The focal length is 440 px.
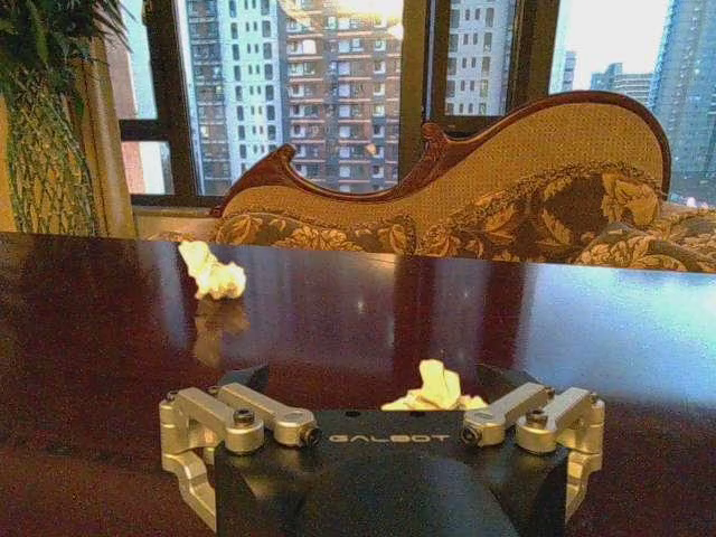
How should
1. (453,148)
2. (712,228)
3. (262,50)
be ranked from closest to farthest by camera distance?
(712,228) → (453,148) → (262,50)

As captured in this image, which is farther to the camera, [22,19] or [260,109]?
[260,109]

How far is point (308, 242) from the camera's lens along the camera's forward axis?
1373 millimetres

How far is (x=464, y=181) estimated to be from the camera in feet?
4.611

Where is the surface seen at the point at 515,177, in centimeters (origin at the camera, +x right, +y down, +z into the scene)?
(50.3, -28.5, 134.6)

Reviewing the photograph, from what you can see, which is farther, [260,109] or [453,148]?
[260,109]

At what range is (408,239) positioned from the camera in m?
1.384

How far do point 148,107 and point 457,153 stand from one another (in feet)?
5.445

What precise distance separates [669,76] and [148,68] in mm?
2319

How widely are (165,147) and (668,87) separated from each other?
90.65 inches

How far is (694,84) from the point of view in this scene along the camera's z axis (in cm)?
169.9

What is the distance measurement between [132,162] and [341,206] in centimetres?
143.6

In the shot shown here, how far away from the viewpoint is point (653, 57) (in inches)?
67.16

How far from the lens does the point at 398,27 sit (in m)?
1.900

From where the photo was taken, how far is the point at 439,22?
1.785m

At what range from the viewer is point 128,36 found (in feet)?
6.789

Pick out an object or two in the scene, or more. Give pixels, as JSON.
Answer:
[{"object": "crumpled scrap", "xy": [435, 387]}]

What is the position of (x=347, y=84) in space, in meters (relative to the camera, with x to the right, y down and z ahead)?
(-0.023, -0.857, 2.017)
